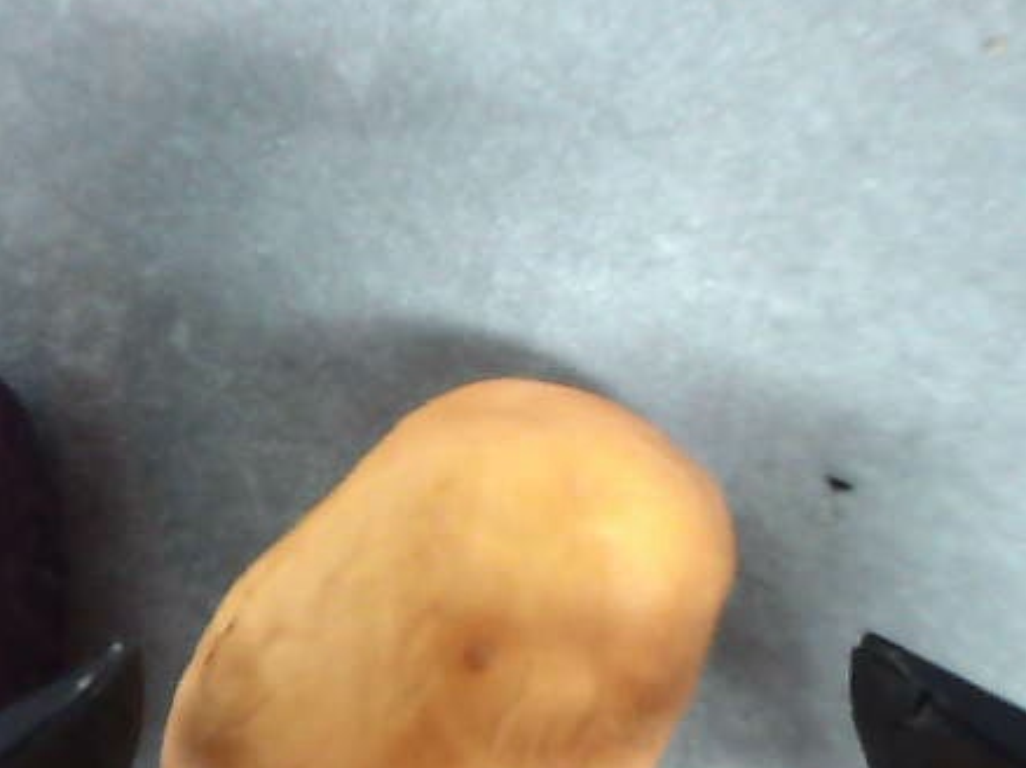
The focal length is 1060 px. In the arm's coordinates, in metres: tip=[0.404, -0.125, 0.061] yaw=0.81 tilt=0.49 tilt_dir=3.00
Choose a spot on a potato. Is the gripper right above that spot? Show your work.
Potato: pixel (448, 682)
Where the gripper would land: (499, 675)
Error right in the picture: about -0.004 m
Error up in the picture: about 0.001 m
Picture right, in the arm's axes = (cos(yaw), sin(yaw)) = (cos(0.81), sin(0.81)) = (0.689, 0.724)
Picture up, in the arm's axes = (-sin(yaw), cos(yaw)) = (-0.724, 0.689)
Move = error right * picture right + error up * picture up = -0.004 * (0.689, 0.724) + 0.001 * (-0.724, 0.689) = (-0.003, -0.002) m
New position = tip + move = (0.404, -0.125) + (-0.003, -0.002) = (0.401, -0.127) m
Length of the move = sqrt((-0.003)^2 + (-0.002)^2) = 0.004 m
Lined up (within 0.02 m)? 0.004 < 0.02, so yes
